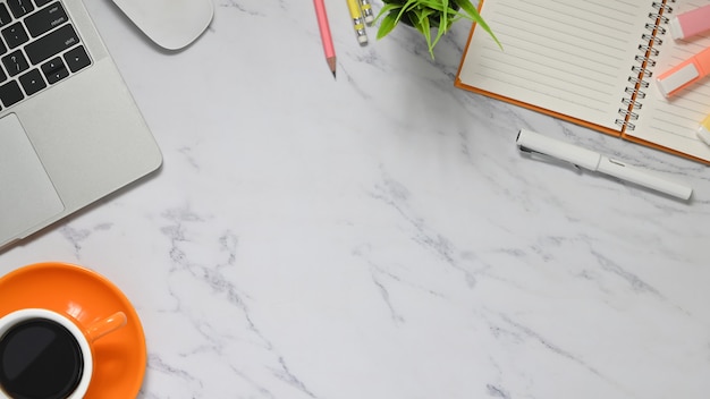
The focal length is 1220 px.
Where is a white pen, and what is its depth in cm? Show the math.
Pixel: (597, 163)
Endpoints: (517, 136), (692, 193)
Span in the image = √((692 − 517)² + (193 − 136)²) = 184 px
True span ≈ 13.9 cm
Distance = focal length × true span ÷ span in the image = 1220 × 13.9 ÷ 184 = 92.2 cm
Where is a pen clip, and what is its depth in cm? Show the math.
Pixel: (546, 156)
Endpoints: (517, 147), (581, 168)
Span in the image = √((581 − 517)² + (168 − 147)²) = 67 px
True span ≈ 5.1 cm
Distance = focal length × true span ÷ span in the image = 1220 × 5.1 ÷ 67 = 92.9 cm
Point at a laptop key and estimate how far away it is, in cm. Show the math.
Pixel: (51, 44)
Endpoints: (27, 56), (75, 32)
Span in the image = √((75 − 27)² + (56 − 32)²) = 54 px
True span ≈ 3.8 cm
Distance = focal length × true span ÷ span in the image = 1220 × 3.8 ÷ 54 = 85.9 cm
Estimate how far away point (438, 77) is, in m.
0.933
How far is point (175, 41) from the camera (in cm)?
90.8
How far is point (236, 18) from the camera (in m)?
0.920
